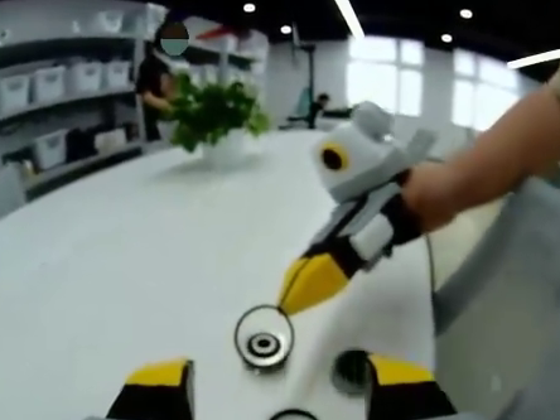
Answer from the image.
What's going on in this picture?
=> In a bright room with shelves of white bins, someone's arm holds a grey, black and yellow gripper over a white table with small round items and a leafy plant, while people are visible in the background.
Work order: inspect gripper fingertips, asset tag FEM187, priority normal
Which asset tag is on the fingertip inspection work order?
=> The asset tag is FEM187.
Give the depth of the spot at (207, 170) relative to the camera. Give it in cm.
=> 83.3 centimetres
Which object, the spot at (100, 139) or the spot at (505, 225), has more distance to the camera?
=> The spot at (100, 139)
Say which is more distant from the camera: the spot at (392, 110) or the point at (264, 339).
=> The spot at (392, 110)
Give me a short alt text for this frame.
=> A hand-held gripper with yellow fingertips reaches toward a small round object on a white table.
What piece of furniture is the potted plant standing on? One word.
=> Table
